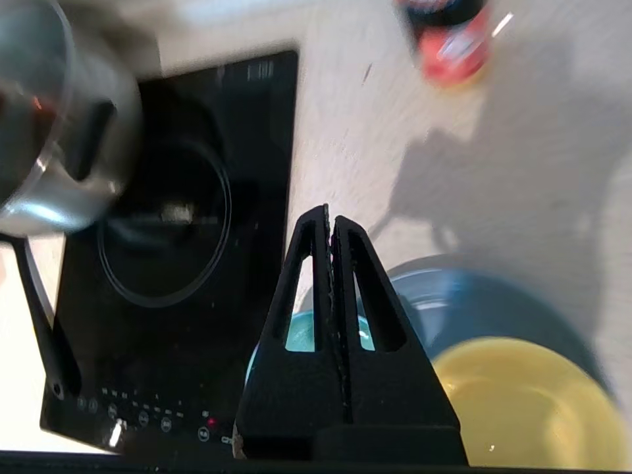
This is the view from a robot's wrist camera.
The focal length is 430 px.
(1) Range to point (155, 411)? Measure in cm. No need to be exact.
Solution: ~41 centimetres.
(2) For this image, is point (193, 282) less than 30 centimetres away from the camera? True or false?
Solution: False.
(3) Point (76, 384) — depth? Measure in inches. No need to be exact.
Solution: ~18 inches.
